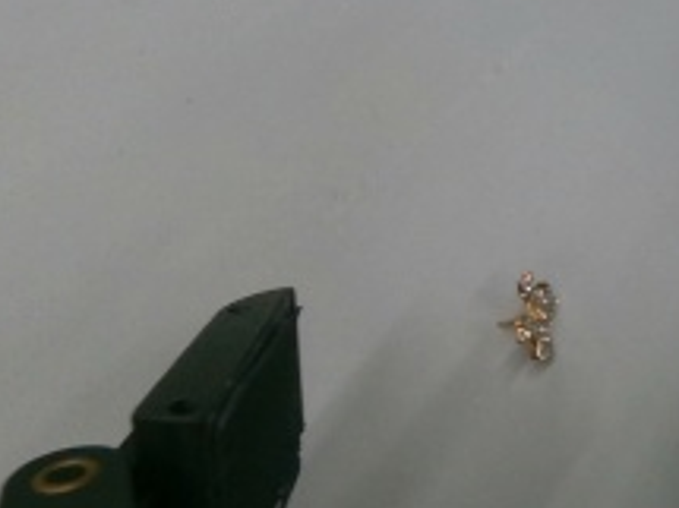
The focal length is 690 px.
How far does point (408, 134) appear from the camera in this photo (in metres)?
0.159

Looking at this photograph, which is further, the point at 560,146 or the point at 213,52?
the point at 213,52

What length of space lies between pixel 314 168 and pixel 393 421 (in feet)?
0.199

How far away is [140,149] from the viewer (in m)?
0.163

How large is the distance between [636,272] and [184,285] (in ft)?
0.305

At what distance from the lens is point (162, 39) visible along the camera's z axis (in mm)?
180

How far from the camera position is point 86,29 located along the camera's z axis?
7.23 inches

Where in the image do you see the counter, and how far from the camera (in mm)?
(74,121), 168 mm

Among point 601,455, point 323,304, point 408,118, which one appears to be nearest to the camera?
point 601,455

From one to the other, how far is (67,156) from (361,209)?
6.8cm

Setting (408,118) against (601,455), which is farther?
(408,118)

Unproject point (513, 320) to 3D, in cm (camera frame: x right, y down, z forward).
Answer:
(3.5, 1.3, 13.3)

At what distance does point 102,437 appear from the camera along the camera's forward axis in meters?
0.129

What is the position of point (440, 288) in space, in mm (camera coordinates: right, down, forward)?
(21, 7, 138)

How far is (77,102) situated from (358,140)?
0.220 feet

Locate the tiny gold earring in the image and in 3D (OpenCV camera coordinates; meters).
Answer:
(532, 317), at (0.039, 0.013, 0.133)

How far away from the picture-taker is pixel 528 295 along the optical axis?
135mm

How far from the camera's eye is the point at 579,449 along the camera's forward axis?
0.119 meters

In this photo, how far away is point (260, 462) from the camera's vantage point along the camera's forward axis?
80mm
